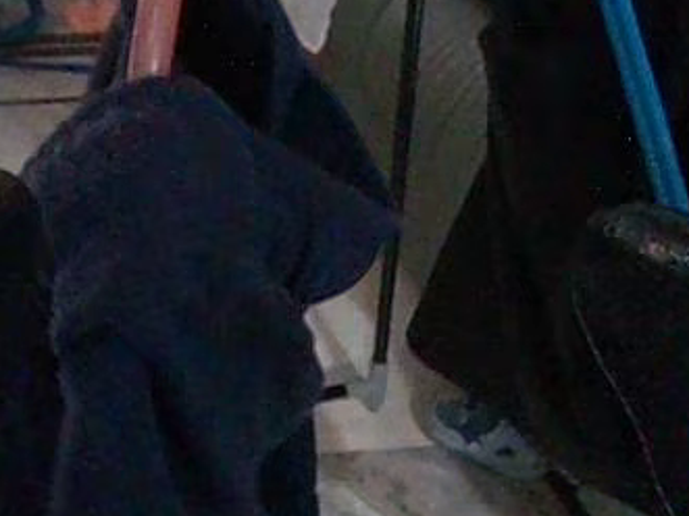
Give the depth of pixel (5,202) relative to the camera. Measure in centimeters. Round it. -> 9
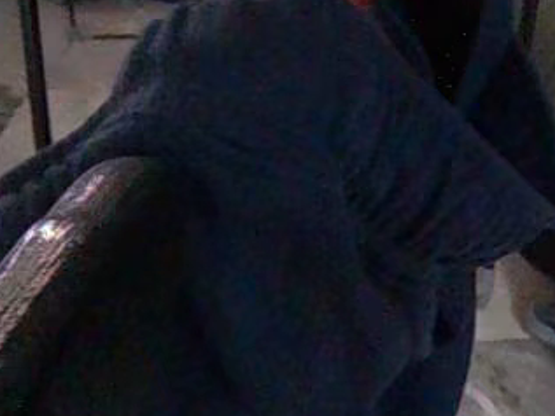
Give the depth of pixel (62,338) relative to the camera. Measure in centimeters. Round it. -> 7
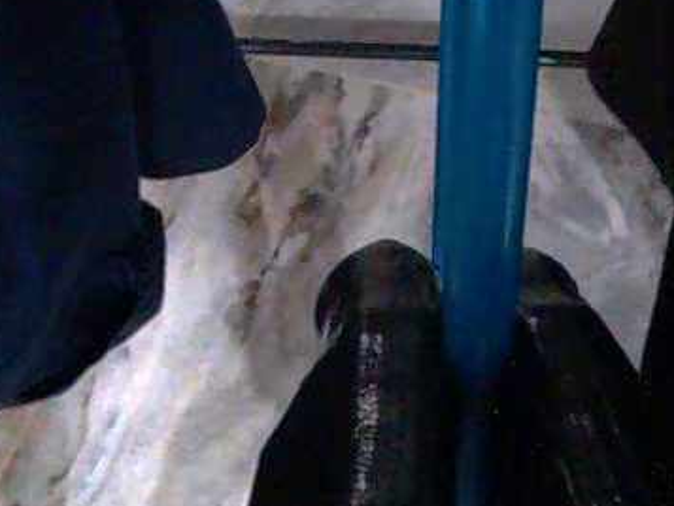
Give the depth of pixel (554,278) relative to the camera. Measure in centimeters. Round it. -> 8
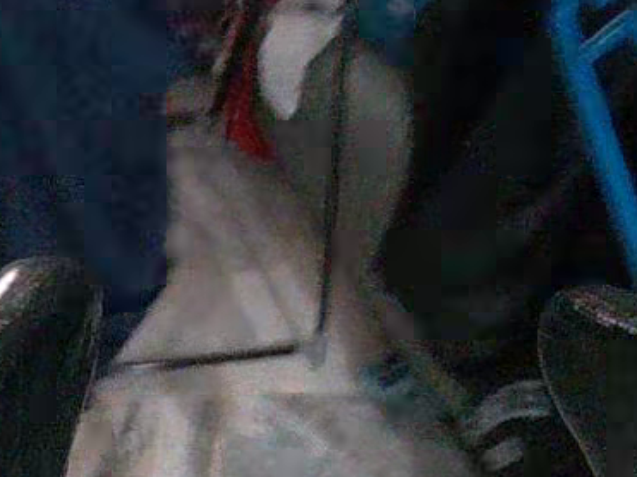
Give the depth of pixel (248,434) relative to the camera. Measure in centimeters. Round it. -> 104
